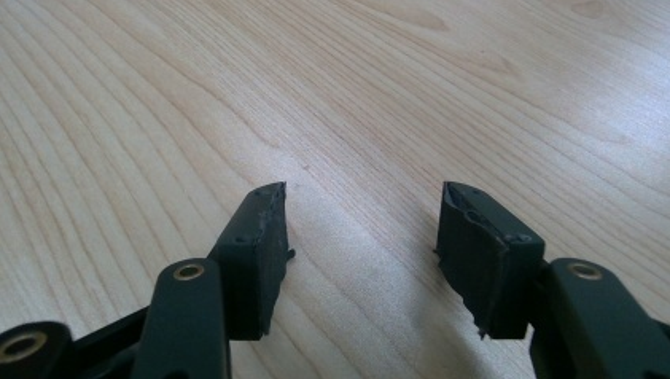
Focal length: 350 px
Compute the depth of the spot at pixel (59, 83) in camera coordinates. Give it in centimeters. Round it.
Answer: 14 centimeters
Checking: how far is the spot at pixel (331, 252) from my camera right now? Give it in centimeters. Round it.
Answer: 11 centimeters
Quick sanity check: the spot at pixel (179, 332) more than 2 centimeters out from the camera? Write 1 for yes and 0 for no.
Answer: 1
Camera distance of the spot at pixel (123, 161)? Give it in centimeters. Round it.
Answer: 12 centimeters
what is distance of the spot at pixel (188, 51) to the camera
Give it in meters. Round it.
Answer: 0.15 meters
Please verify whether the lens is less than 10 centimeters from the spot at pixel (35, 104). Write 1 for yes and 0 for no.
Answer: 0
